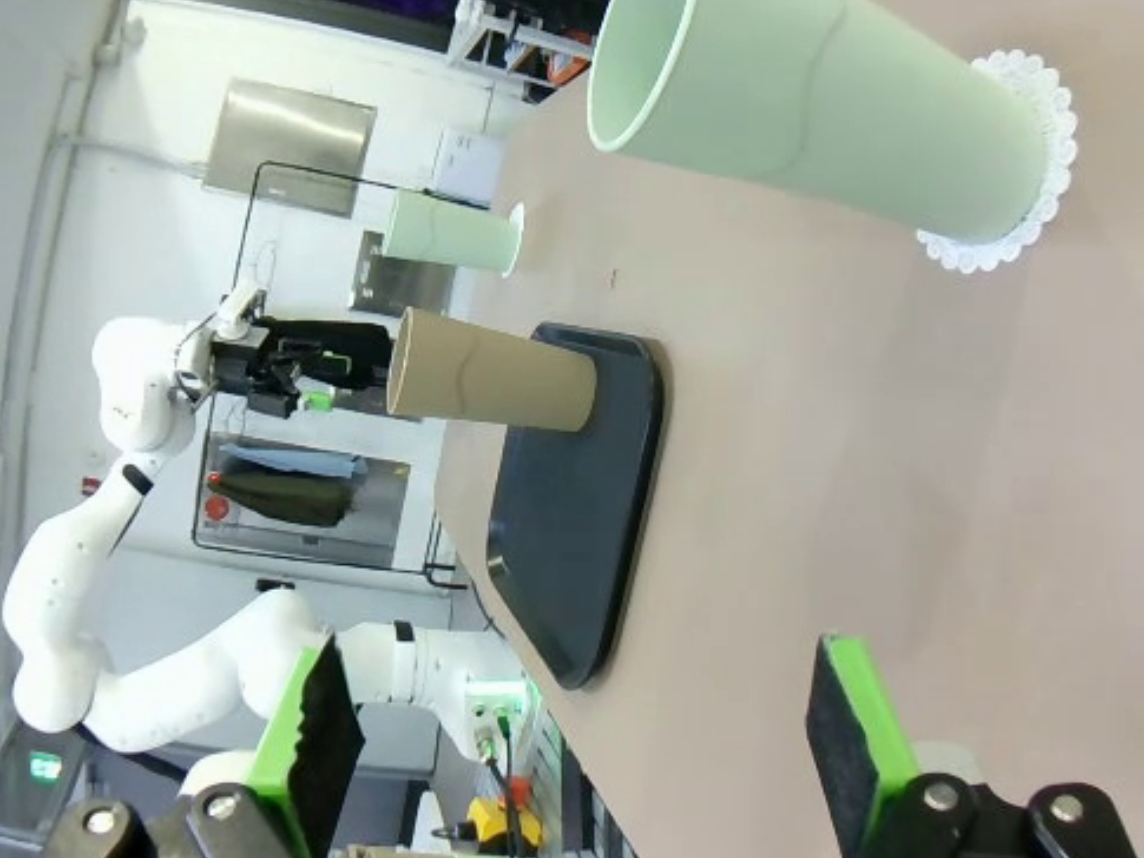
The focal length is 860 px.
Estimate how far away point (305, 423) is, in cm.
439.0
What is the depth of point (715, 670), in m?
0.450
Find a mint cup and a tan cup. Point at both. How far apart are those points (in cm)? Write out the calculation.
Mint cup: pixel (744, 69), depth ≈ 22.9 cm
Tan cup: pixel (456, 371), depth ≈ 64.0 cm
Offset across the image ≈ 15.0 cm
Depth offset = 64.0 − 22.9 = 41.1 cm
Straight-line distance = √(offset across the image² + depth offset²) = √(15.0² + 41.1²) = 43.8 cm
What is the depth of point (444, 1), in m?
2.514
